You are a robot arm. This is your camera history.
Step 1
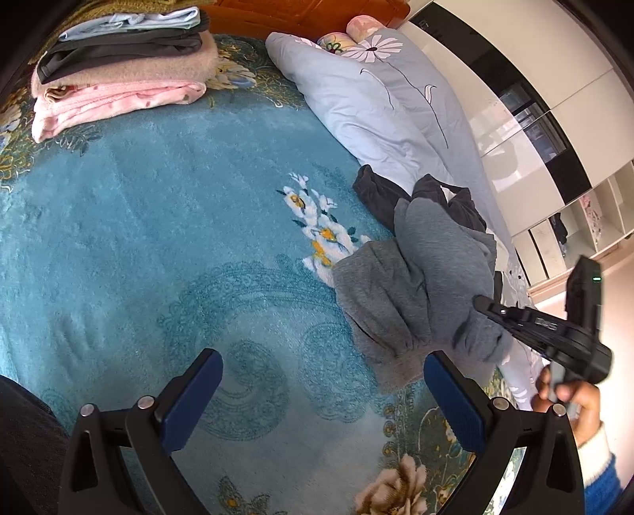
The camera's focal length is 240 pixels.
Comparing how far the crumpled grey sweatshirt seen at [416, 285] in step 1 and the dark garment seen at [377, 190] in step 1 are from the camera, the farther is the dark garment.
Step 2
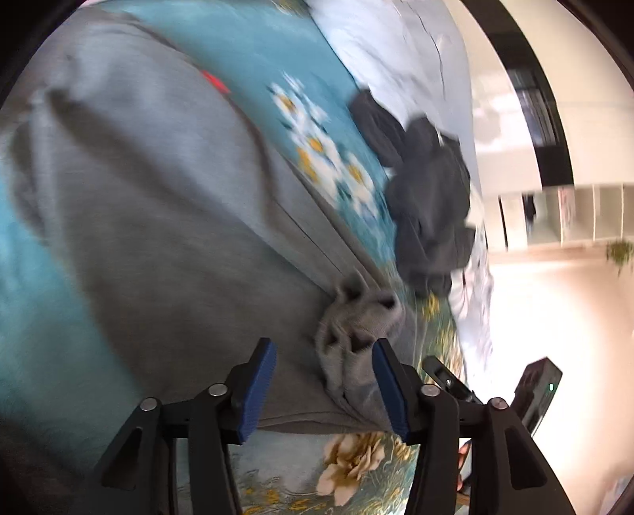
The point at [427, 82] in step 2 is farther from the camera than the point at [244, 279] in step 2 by 22.5 centimetres.
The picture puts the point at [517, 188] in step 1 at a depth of 105.6 centimetres.
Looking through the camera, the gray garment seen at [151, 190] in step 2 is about 12.3 centimetres away.
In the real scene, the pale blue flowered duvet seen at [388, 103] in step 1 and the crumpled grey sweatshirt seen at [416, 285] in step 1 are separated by 43.2 centimetres, point to point.
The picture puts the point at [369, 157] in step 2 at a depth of 32.7 centimetres.
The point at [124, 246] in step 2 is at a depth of 11.2 centimetres.
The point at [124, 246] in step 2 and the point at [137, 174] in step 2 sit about 4.7 centimetres from each other.
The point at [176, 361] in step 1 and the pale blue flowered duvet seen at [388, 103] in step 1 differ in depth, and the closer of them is the point at [176, 361] in step 1.
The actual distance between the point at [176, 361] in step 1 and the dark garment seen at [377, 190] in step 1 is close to 40.4 centimetres.
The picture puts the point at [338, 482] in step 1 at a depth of 19.4 centimetres.
